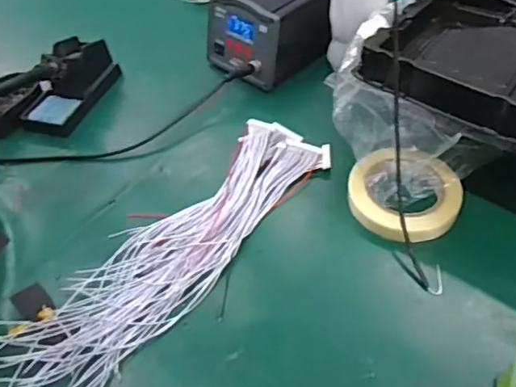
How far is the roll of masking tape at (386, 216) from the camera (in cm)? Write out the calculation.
Opposite edges: (347, 195), (463, 195)
Actual size: about 12.5 cm
Apparent size = 463 - 347 = 116 px
Focal length: about 550 px
Distance from the camera = focal length * actual size / apparent size = 550 * 12.5 / 116 = 59.3 cm
